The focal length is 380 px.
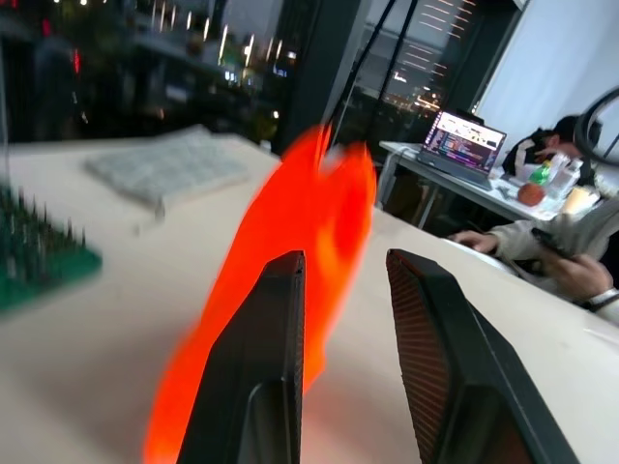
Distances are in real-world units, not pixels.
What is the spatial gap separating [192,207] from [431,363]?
0.445 meters

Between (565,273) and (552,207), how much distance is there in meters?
0.706

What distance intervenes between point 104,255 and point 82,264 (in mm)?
38

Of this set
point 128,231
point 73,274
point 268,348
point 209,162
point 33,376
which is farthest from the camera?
point 209,162

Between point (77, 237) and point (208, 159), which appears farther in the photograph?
point (208, 159)

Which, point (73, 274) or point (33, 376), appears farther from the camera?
point (73, 274)

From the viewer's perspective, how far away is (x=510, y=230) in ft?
3.476

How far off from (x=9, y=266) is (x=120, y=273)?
7.8 cm

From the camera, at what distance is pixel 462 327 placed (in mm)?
67

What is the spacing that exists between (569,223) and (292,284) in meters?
1.194

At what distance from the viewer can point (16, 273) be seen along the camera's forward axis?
0.274 meters

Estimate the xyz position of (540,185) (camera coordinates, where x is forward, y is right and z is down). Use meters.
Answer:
(1.413, 0.857, -0.186)

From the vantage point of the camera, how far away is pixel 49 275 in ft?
0.920

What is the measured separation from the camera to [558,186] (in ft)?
4.408

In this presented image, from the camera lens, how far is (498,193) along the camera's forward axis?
4.567ft

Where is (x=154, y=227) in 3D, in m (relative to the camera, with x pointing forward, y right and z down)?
(0.408, -0.168, -0.008)

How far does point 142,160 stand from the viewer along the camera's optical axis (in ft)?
1.615

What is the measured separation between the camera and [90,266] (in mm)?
308

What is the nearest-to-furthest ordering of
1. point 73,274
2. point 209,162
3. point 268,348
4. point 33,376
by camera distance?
point 268,348 < point 33,376 < point 73,274 < point 209,162

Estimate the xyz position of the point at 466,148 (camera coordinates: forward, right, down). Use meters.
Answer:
(1.597, 0.656, -0.363)

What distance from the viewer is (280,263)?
0.089 metres

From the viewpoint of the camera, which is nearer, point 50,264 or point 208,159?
point 50,264

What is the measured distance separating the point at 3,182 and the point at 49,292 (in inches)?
5.30
